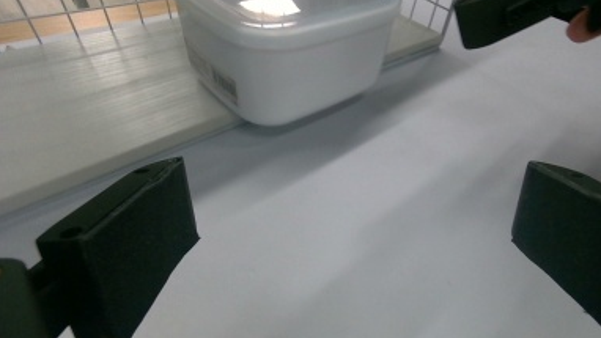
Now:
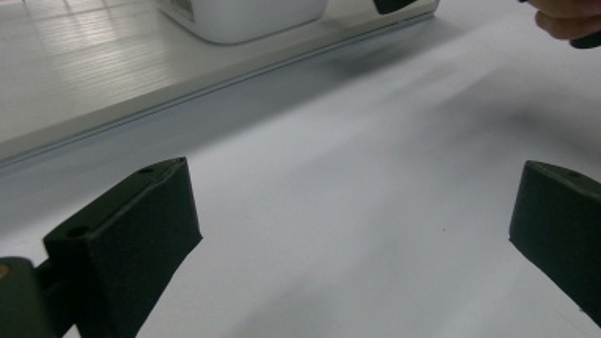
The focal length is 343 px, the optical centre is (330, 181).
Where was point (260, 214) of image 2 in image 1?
[265, 267]
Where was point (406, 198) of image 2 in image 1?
[413, 248]
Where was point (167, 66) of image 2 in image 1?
[176, 111]
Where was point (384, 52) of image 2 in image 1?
[390, 89]
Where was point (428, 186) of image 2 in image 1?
[435, 234]
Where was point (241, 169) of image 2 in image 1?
[247, 217]
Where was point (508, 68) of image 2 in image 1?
[515, 103]
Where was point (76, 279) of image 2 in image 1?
on the gripper
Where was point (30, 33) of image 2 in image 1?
[46, 78]
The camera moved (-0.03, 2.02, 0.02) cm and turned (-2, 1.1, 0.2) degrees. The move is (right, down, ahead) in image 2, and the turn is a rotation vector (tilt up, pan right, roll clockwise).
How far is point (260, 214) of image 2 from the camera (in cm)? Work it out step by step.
Match in image 1: (265, 267)
Lens distortion: small
Without the rotation = (265, 267) rotated by (2, -1.1, -0.2) degrees = (259, 255)
Parallax in y = 255 - 214 = 41 px
Pixels from centre = 255 - 181 = 74 px
Depth = (focal length × move down - pixels from centre × move ahead) / parallax = (343 × 2.02 - 74 × 0.02) / 41 = (692.86 - 1.48) / 41 = 691.38 / 41 = 16.9 cm
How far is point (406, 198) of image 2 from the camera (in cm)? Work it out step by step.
Match in image 1: (413, 248)
Lens distortion: small
Without the rotation = (413, 248) rotated by (2, -1.1, -0.2) degrees = (406, 235)
Parallax in y = 235 - 198 = 37 px
Pixels from centre = 235 - 181 = 54 px
Depth = (focal length × move down - pixels from centre × move ahead) / parallax = (343 × 2.02 - 54 × 0.02) / 37 = (692.86 - 1.08) / 37 = 691.78 / 37 = 18.7 cm
